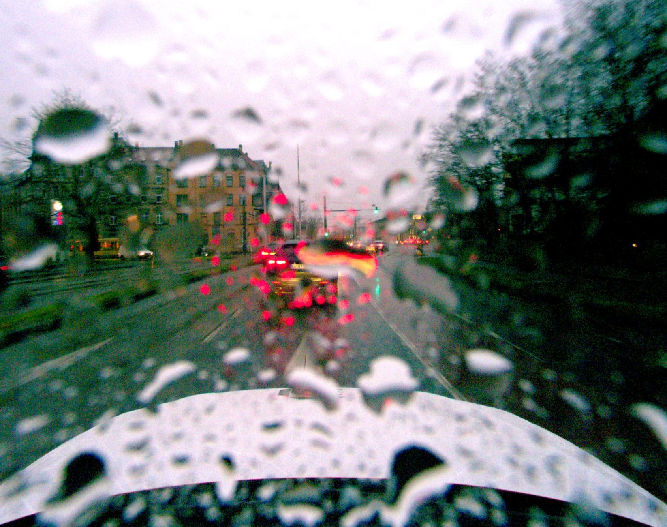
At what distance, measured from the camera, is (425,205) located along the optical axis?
30654mm

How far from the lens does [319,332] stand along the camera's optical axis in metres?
9.25

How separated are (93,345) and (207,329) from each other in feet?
5.89

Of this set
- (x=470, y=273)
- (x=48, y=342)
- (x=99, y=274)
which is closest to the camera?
(x=48, y=342)

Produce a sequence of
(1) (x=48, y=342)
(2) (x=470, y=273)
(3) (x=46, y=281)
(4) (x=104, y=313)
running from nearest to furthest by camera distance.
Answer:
(1) (x=48, y=342), (4) (x=104, y=313), (2) (x=470, y=273), (3) (x=46, y=281)

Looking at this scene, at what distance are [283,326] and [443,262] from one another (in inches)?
693

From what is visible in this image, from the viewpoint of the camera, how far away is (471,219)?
2903 centimetres

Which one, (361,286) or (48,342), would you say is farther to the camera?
(361,286)

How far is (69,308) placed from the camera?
8.16 m

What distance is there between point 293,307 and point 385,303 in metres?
2.35

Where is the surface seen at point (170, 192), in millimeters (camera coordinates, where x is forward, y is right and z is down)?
(67800, -29239, -12545)

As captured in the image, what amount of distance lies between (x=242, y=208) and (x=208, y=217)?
6437 millimetres

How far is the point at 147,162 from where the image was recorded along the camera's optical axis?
66789 millimetres

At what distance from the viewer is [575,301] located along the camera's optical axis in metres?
9.49

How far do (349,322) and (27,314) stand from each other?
6.69m

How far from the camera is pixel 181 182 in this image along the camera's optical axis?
224 feet

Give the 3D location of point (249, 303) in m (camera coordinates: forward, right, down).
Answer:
(9.16, -1.99, 0.90)

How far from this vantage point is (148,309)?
9.36 metres

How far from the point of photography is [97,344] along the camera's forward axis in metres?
6.17

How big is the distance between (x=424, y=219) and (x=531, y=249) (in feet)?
39.1

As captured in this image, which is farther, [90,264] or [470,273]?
[90,264]

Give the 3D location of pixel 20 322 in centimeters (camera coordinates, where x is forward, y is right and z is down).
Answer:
(666, -556, 102)

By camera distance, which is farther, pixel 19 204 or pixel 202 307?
pixel 19 204
